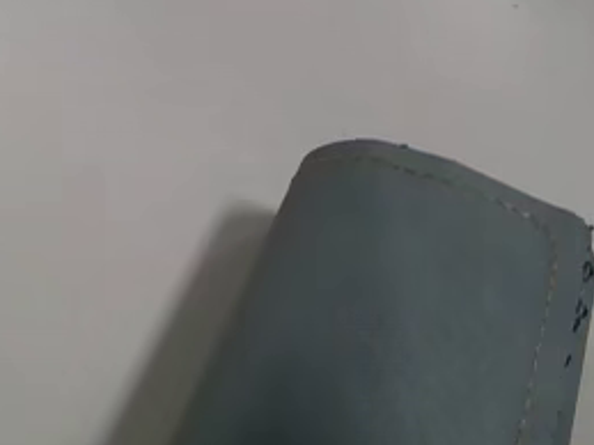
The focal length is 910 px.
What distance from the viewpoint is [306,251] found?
0.163 m

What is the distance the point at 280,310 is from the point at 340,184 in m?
0.028

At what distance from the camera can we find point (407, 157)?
17.1 cm

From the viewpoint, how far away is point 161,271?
18.5 cm

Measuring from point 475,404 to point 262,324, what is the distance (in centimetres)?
3.7

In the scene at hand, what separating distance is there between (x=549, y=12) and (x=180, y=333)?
0.472 feet

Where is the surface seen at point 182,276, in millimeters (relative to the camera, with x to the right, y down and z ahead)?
(-24, 11, 186)

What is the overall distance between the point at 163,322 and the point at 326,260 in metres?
0.038

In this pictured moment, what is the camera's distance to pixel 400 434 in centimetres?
14.0

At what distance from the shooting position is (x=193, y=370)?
173mm

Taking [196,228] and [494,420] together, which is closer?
[494,420]

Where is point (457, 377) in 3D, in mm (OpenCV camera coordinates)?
(25, 24, 147)

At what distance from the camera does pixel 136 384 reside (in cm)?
16.9

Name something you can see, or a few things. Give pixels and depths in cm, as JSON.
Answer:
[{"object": "grey case", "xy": [391, 427], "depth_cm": 14.0}]

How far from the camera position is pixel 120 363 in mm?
171

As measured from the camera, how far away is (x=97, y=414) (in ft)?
0.539
